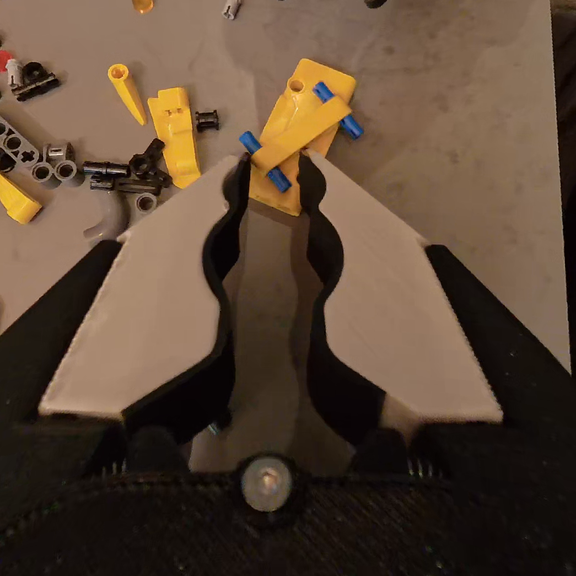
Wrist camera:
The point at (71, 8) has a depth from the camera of 0.156 m.
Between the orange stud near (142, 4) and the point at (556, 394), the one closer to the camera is the point at (556, 394).
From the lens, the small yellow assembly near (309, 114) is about 0.146 m away.
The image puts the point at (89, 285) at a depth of 0.085 m.
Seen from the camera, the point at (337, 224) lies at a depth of 0.100 m.
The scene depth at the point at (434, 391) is 0.072 m.
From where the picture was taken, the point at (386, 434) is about 0.066 m away.
